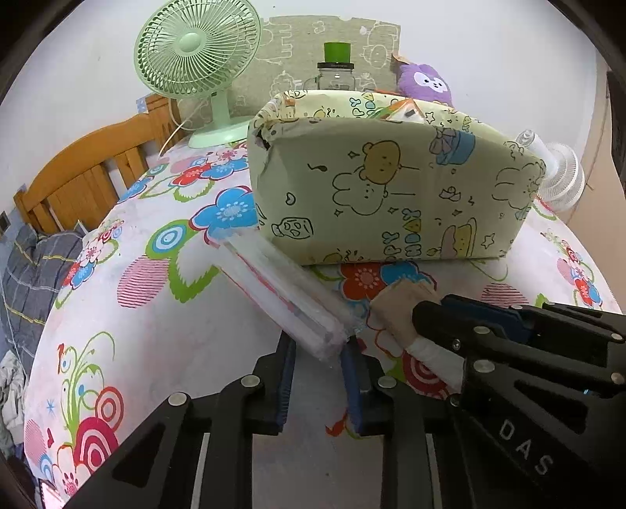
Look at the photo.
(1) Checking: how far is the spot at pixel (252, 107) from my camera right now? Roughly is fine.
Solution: About 48 cm from the camera.
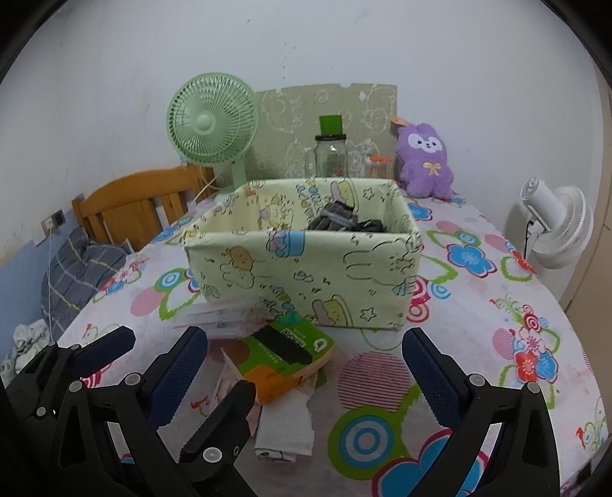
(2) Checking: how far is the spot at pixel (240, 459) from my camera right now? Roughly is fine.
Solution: About 12 cm from the camera.
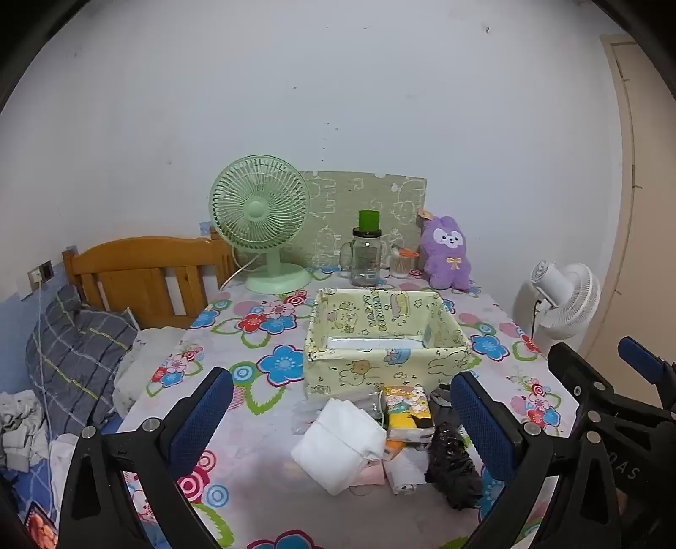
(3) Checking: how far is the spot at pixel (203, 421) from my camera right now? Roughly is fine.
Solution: About 8 cm from the camera.
